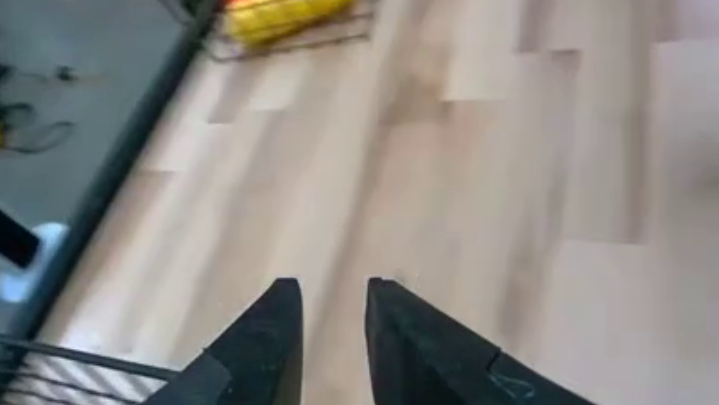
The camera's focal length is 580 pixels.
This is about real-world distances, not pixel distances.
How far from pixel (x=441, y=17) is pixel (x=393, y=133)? 12.6 cm
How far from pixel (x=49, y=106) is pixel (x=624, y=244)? 258.1 cm
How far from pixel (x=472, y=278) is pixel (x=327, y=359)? 9.7 cm
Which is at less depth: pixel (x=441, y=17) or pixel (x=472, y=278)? pixel (x=472, y=278)
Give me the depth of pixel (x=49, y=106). 238.5 cm
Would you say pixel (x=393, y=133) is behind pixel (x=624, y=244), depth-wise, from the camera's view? yes
